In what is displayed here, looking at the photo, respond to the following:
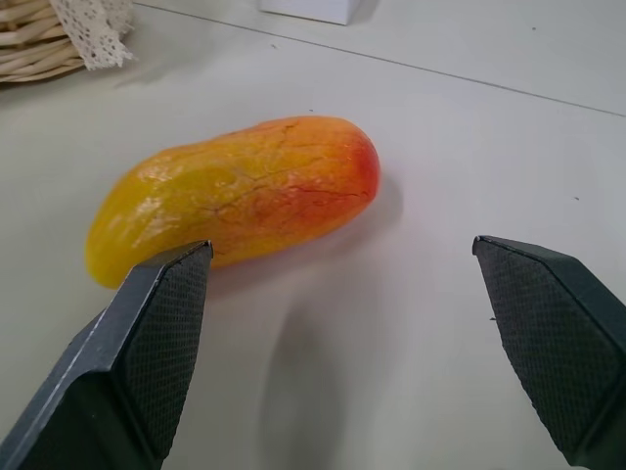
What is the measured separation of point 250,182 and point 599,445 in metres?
0.10

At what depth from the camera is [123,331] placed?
61 millimetres

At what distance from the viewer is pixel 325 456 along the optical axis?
110 millimetres

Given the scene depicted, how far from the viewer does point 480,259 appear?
99 millimetres

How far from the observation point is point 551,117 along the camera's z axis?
0.23m

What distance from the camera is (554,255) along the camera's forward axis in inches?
3.03

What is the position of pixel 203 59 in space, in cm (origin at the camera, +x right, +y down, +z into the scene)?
(-6.8, -11.5, 25.2)

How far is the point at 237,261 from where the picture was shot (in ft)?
0.44

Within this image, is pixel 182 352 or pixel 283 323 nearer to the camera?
pixel 182 352

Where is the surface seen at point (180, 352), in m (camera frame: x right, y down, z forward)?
(-0.025, 0.023, 0.076)

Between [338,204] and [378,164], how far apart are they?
0.089 ft

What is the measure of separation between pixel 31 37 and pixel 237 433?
228 millimetres

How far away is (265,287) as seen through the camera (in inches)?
5.52

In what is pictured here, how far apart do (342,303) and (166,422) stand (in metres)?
0.08

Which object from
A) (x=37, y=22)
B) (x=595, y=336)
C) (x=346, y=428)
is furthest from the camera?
(x=37, y=22)

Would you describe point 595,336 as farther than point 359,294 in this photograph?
No

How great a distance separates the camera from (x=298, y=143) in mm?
137

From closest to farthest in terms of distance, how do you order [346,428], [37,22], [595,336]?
[595,336], [346,428], [37,22]

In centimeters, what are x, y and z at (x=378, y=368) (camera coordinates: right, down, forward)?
(2.3, 4.4, 12.7)

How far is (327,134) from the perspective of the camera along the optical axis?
0.14 m

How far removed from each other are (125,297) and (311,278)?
84mm

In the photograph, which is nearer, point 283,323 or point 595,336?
point 595,336
